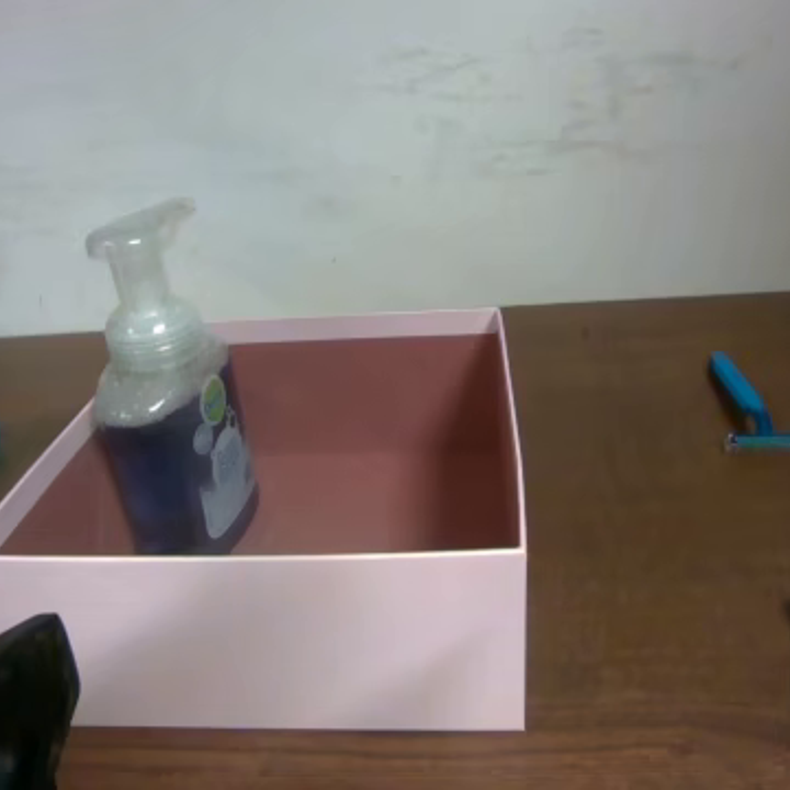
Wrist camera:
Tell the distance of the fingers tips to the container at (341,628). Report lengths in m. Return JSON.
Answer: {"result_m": 0.152}
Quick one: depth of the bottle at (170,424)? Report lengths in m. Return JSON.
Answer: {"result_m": 0.317}
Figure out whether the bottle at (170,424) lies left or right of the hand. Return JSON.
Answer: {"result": "left"}
